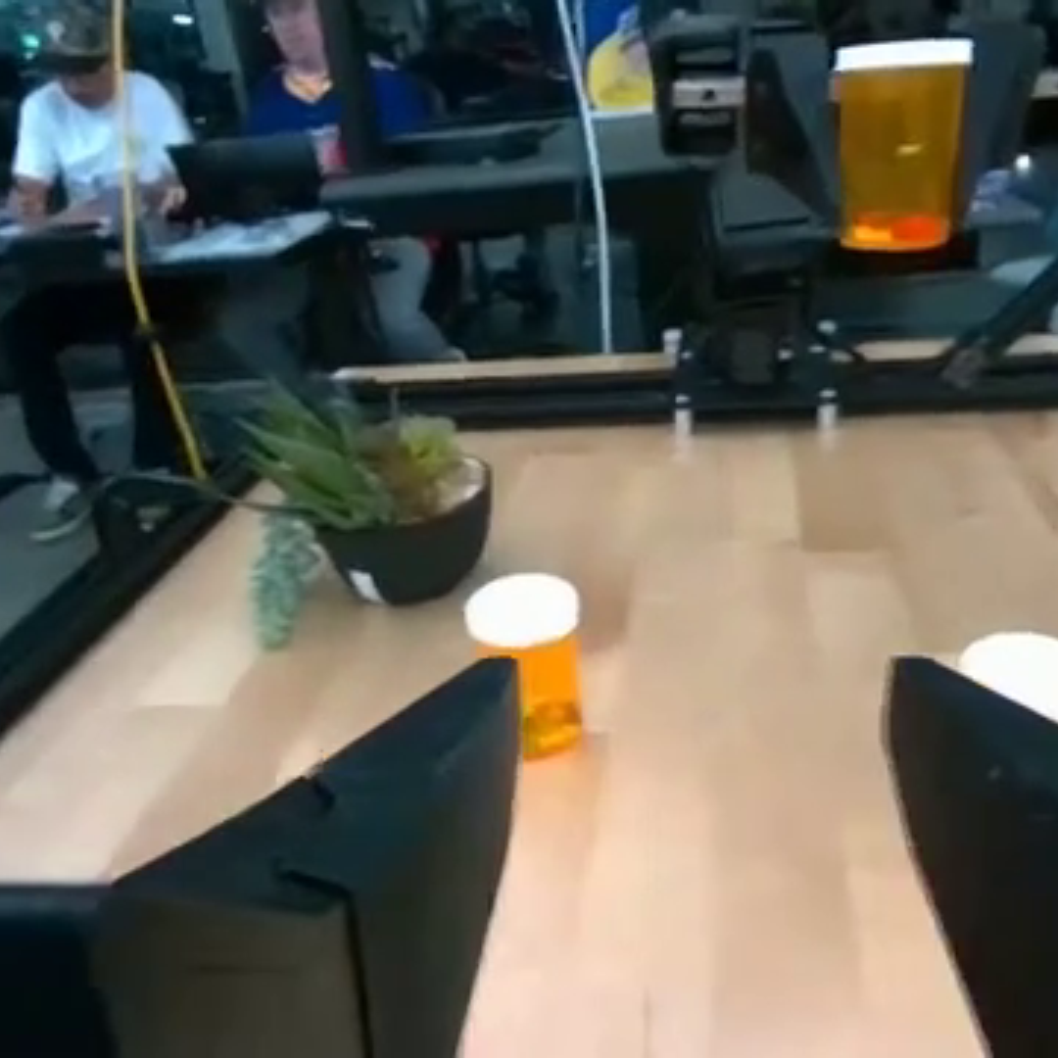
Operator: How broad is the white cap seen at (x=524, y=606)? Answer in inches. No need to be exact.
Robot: 2 inches
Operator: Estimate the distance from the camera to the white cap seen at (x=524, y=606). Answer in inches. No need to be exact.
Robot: 15 inches
